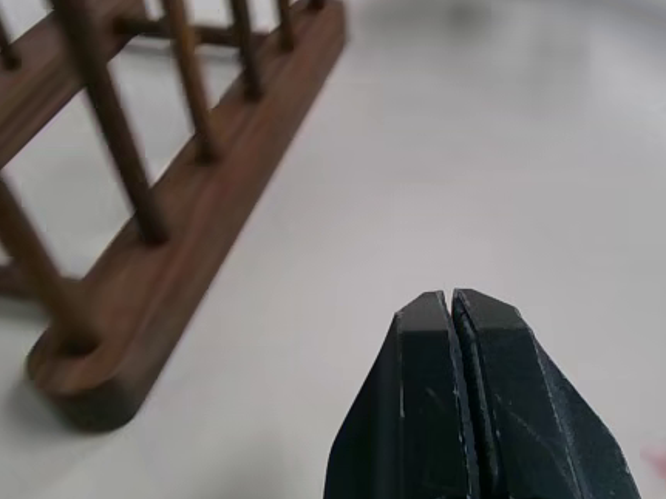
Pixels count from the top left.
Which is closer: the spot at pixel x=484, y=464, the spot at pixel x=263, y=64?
The spot at pixel x=484, y=464

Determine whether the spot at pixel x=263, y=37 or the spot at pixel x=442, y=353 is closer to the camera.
The spot at pixel x=442, y=353

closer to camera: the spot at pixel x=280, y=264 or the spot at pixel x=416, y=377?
The spot at pixel x=416, y=377

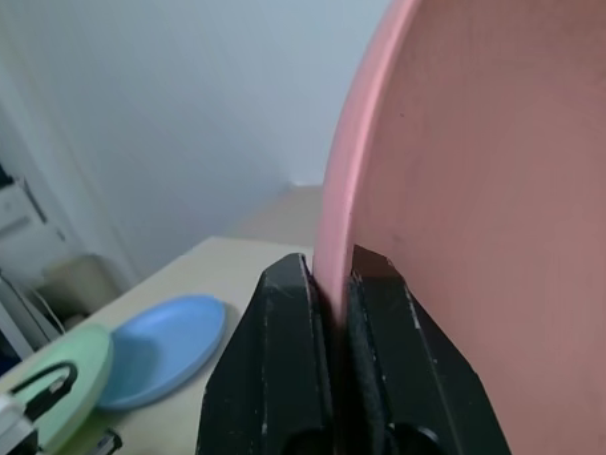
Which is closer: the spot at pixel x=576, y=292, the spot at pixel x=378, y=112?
The spot at pixel x=378, y=112

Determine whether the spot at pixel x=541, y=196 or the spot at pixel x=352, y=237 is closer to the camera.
The spot at pixel x=352, y=237

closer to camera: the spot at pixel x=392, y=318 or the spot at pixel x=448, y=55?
The spot at pixel x=392, y=318

